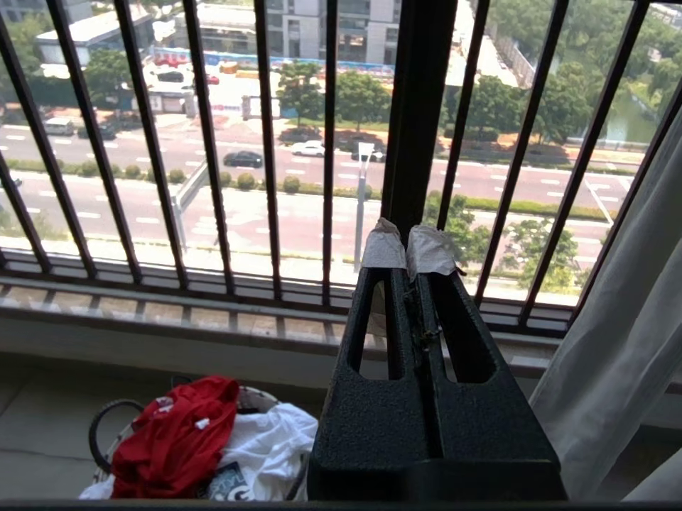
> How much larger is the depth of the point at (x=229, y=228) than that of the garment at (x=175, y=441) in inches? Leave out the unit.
13.6
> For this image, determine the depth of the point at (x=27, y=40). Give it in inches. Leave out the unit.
35.8
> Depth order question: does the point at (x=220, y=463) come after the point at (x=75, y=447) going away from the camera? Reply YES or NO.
NO
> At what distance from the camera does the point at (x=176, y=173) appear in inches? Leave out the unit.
41.7
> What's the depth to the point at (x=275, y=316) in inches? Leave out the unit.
47.6
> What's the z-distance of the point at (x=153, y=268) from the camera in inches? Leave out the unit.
49.7
